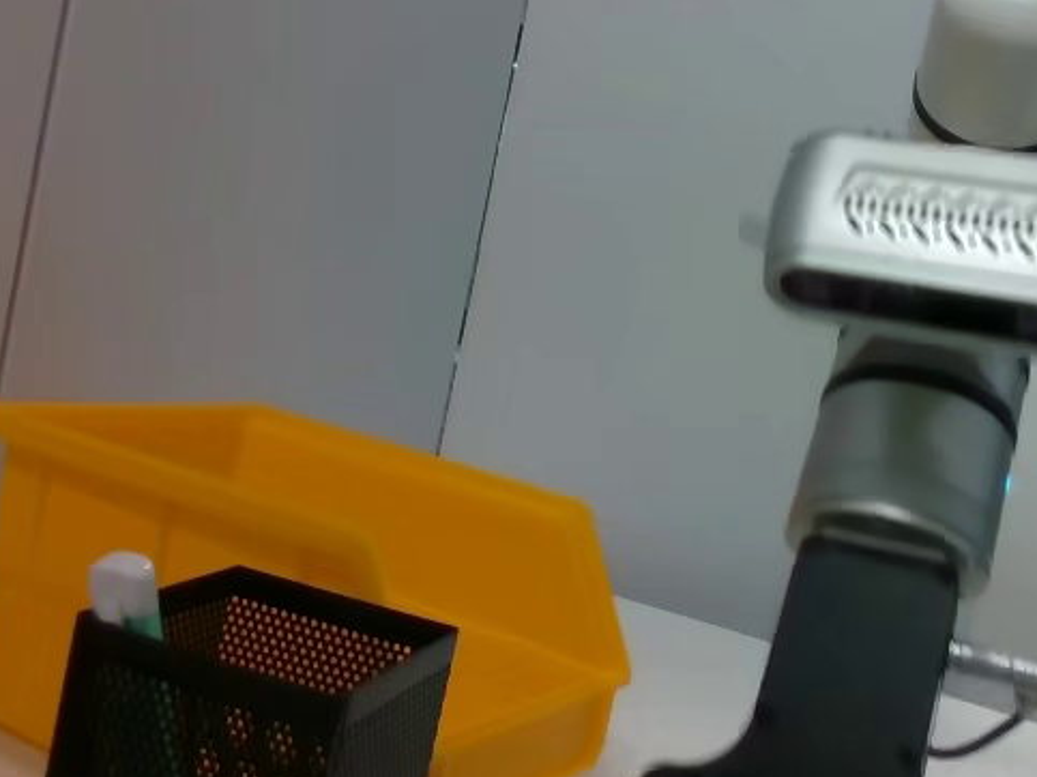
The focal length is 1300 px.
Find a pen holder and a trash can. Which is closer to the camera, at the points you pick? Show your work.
Pen holder: at (220, 713), depth ~ 30.6 cm
Trash can: at (413, 539), depth ~ 55.3 cm
Depths: 30.6 < 55.3
Closer to the camera: pen holder
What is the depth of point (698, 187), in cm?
93.5
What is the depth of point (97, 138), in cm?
59.1
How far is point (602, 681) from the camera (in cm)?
50.0
